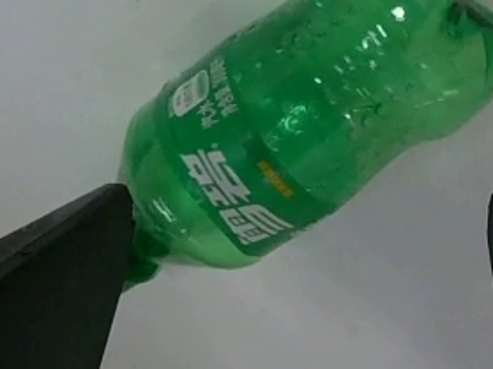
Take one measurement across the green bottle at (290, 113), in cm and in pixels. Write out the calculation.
Real size ≈ 5.7 cm
Endpoints: (235, 34), (349, 198)
Apparent size = √((349 - 235)² + (198 - 34)²) = 200 px
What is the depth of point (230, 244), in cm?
20.0
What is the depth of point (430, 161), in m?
0.251
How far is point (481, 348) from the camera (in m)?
0.294
